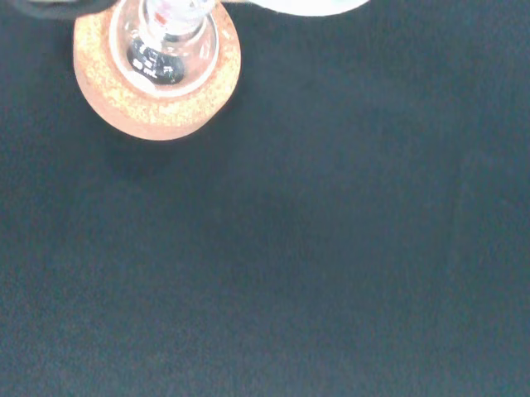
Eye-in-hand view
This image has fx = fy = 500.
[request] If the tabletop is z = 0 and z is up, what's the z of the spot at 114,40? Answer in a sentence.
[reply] It's 34 millimetres up.
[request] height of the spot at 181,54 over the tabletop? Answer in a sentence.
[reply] It's 41 millimetres up.
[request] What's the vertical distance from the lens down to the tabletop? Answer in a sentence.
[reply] The camera is at 264 millimetres.
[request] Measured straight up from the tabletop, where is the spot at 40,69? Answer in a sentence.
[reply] It's 0 millimetres up.
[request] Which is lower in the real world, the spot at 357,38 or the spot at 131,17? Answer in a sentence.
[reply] The spot at 357,38 is lower.
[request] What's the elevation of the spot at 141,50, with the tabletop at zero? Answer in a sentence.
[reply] It's 38 millimetres up.
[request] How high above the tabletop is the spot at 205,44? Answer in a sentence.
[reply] It's 40 millimetres up.
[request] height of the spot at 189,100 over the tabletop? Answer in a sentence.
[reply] It's 31 millimetres up.
